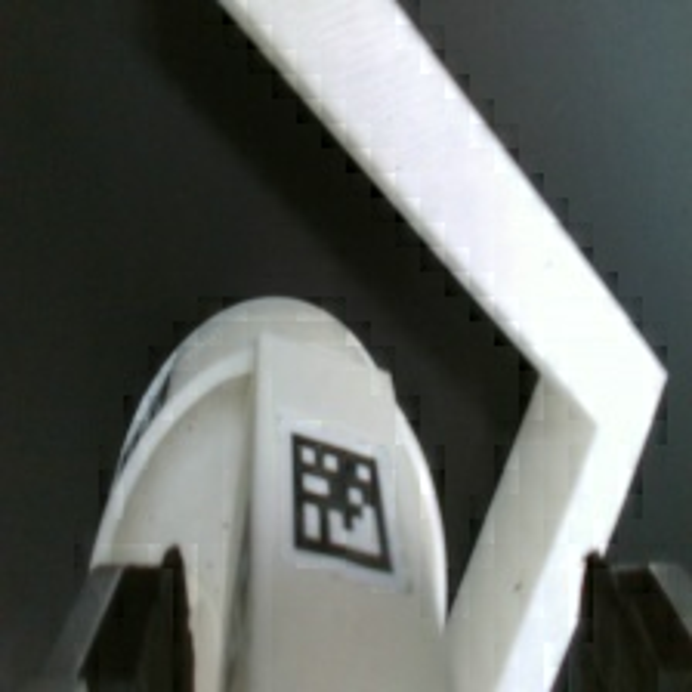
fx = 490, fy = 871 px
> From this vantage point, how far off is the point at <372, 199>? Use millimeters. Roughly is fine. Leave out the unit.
154
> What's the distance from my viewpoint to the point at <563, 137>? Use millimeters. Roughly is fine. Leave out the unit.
168
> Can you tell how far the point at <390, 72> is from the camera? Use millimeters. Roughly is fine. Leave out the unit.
119
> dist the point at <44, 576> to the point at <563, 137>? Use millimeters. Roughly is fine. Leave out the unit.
185
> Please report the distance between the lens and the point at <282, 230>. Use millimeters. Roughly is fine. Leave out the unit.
149
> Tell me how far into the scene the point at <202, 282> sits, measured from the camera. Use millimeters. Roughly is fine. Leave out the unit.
146
